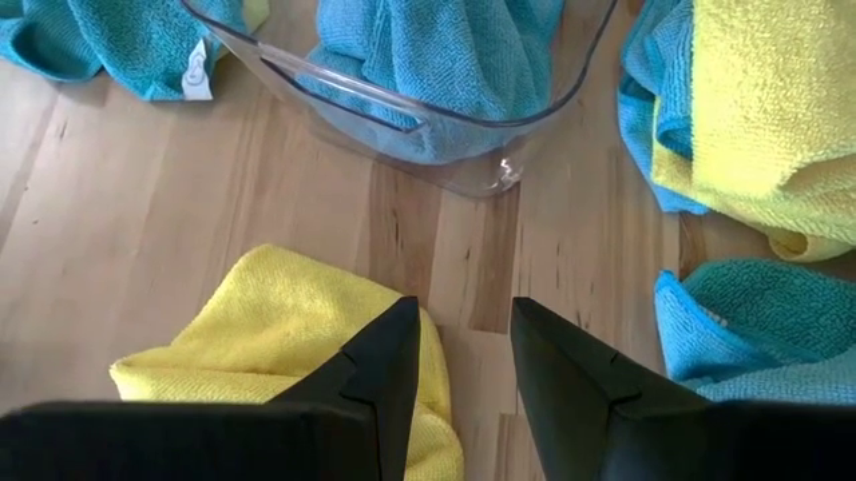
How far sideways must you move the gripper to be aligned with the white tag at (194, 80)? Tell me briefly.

Probably 15.5 cm left.

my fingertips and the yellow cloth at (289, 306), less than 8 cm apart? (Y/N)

N.

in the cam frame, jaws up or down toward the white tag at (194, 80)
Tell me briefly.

Up in the wrist-cam view.

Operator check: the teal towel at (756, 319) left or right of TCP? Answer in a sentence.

I'd say right.

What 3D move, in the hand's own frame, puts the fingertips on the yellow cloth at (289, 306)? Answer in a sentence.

Move the gripper 8.3 cm left, 5.0 cm down and 10.1 cm forward.

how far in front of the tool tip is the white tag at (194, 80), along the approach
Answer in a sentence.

The white tag at (194, 80) is 18.2 cm ahead.

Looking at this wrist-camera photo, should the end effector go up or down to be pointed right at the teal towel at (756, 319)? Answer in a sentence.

Camera frame says down.

